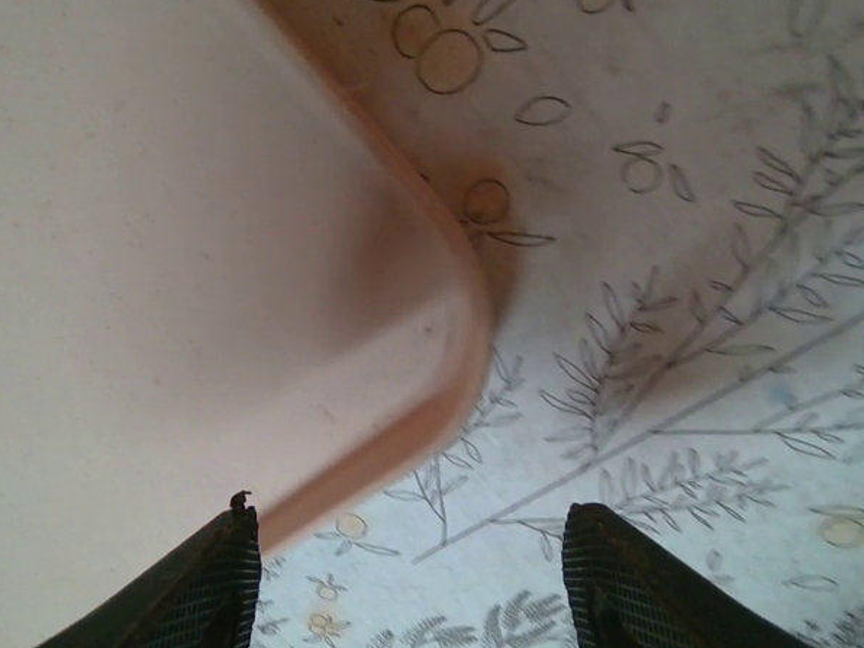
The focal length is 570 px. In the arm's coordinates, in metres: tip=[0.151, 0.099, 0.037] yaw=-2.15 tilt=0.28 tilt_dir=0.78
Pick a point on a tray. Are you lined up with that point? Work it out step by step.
Tray: at (208, 297)
Where the gripper would land: (452, 433)
Gap right in the image ~ -0.056 m
Gap up in the image ~ 0.028 m
Image right, in the arm's axes = (cos(yaw), sin(yaw)) = (cos(-2.15), sin(-2.15)) = (-0.547, -0.837)
Image up, in the arm's axes = (-sin(yaw), cos(yaw)) = (0.837, -0.547)
Move = gap right * image right + gap up * image up = -0.056 * (-0.547, -0.837) + 0.028 * (0.837, -0.547) = (0.054, 0.032) m
New position = tip + move = (0.151, 0.099) + (0.054, 0.032) = (0.205, 0.131) m
Distance to move = sqrt(0.054**2 + 0.032**2) = 0.063 m
Lined up (within 0.02 m)? 0.063 >= 0.02, so no
